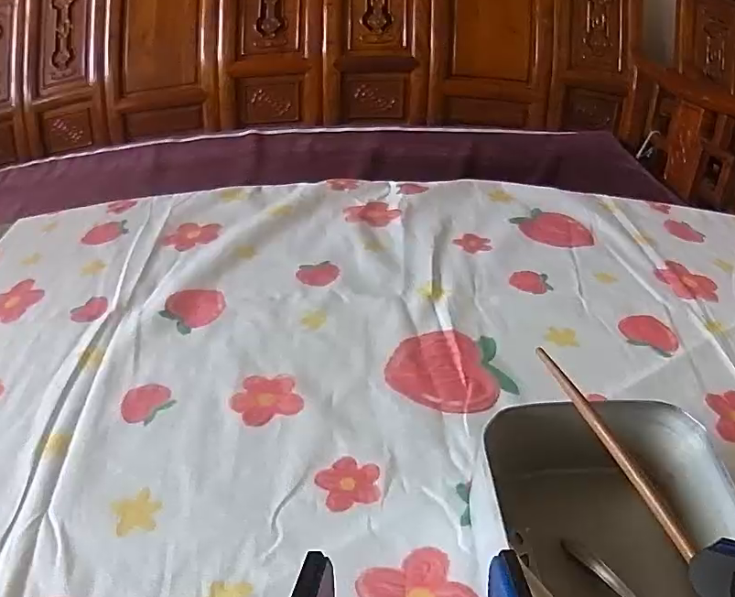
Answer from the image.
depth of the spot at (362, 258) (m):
0.47
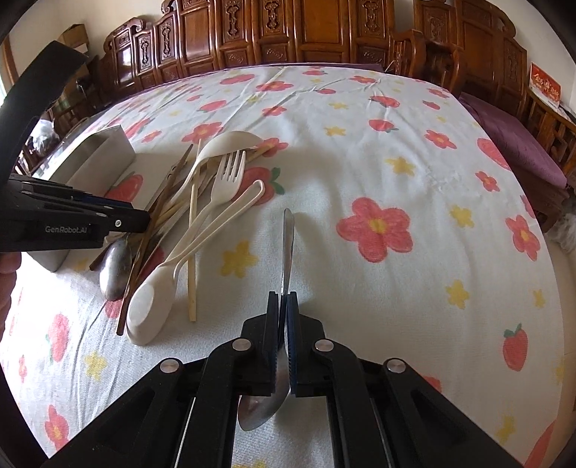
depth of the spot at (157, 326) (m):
0.12
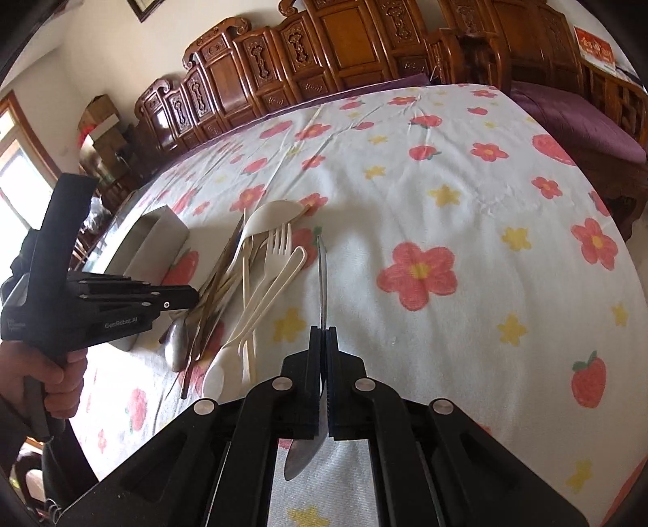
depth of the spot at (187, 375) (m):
0.18
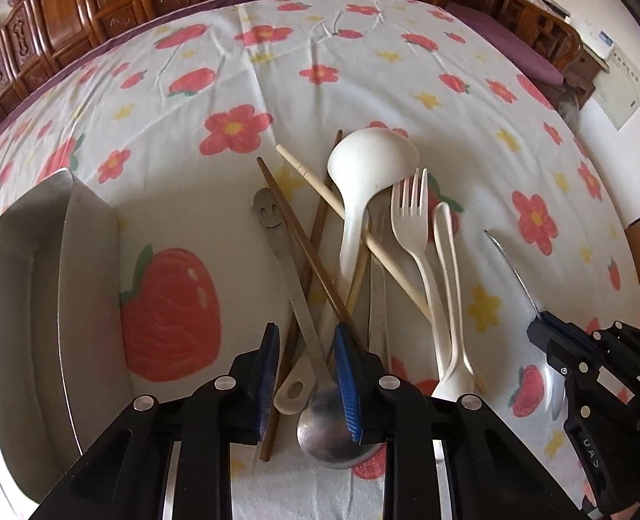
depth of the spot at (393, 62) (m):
0.22
